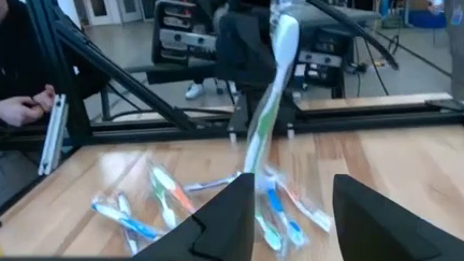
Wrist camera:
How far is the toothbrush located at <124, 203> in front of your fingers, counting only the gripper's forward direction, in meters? Close to 0.314 meters.
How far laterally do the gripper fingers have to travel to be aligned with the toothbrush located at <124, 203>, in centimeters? Roughly 20.0 centimeters to the left for the toothbrush located at <124, 203>.
